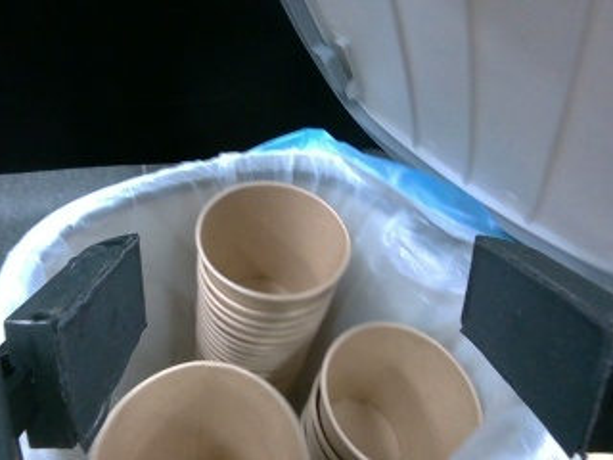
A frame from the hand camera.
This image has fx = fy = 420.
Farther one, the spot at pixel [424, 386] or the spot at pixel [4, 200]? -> The spot at pixel [4, 200]
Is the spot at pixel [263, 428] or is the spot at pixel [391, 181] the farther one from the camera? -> The spot at pixel [391, 181]
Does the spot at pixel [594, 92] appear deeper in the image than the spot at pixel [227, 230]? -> No
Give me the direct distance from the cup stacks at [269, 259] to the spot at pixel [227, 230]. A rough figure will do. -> 35 mm
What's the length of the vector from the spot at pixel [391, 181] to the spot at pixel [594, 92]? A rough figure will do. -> 112 mm
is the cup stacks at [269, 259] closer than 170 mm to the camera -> No
